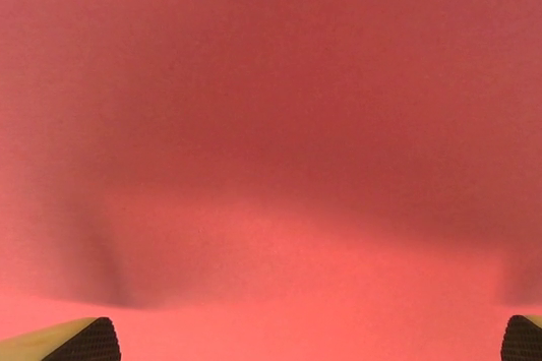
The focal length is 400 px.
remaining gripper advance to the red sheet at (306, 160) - 11mm
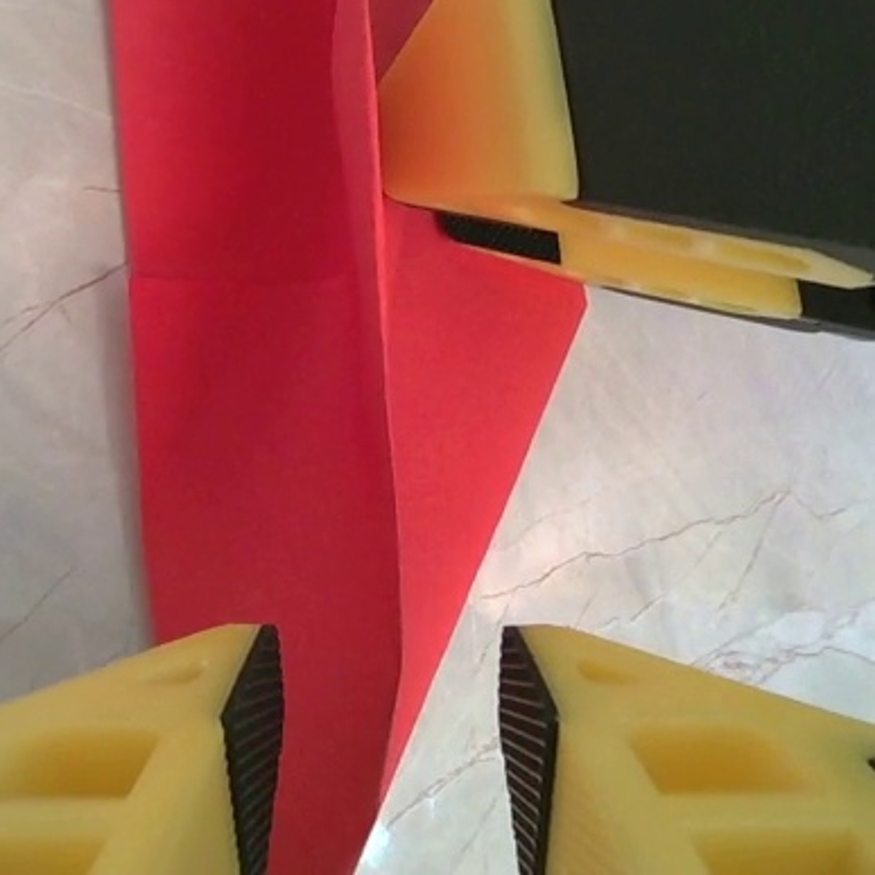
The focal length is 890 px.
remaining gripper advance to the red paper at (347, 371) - 52mm
